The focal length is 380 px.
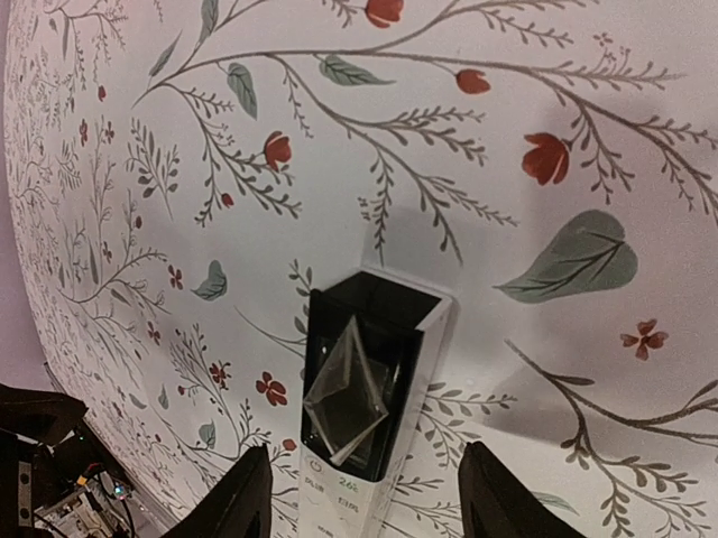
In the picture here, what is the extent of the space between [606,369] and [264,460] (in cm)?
8.9

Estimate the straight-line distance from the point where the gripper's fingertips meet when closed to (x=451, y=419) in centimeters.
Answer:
3.1

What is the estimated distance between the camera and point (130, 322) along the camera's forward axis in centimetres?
20.9

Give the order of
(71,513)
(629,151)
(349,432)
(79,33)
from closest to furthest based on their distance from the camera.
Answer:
(629,151), (349,432), (79,33), (71,513)

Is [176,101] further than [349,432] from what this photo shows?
Yes

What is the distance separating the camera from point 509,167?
8.1 cm

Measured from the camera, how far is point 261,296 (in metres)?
0.13

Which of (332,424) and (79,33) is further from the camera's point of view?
(79,33)

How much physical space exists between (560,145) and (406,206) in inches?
1.62

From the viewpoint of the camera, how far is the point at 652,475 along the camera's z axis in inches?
3.05

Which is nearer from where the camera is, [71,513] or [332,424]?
[332,424]

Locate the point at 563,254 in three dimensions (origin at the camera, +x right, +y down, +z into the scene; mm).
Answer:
(47, -3, 80)

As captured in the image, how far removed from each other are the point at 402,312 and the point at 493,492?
45 millimetres

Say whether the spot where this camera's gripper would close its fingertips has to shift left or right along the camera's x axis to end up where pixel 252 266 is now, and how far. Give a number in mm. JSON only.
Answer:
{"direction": "left", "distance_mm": 39}

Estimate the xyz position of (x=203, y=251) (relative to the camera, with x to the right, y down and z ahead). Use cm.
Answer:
(-6.4, -0.6, 14.6)

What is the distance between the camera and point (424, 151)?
90 millimetres

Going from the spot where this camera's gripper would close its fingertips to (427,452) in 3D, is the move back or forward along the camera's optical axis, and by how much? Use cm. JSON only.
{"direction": "forward", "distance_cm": 2.3}

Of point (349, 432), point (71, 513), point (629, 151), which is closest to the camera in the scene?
point (629, 151)

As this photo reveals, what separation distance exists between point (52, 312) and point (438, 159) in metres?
0.47

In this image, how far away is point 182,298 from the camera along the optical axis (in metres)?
0.17

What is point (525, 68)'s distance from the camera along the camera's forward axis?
2.84 inches

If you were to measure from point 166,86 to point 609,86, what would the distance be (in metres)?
0.16

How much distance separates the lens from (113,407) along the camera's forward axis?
299 millimetres

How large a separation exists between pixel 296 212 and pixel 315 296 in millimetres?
37

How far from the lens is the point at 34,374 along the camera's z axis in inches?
20.31

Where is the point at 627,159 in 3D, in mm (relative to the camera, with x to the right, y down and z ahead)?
(57, -23, 66)

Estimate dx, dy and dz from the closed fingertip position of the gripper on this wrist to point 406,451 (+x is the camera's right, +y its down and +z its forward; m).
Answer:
(0.014, 0.008, 0.023)
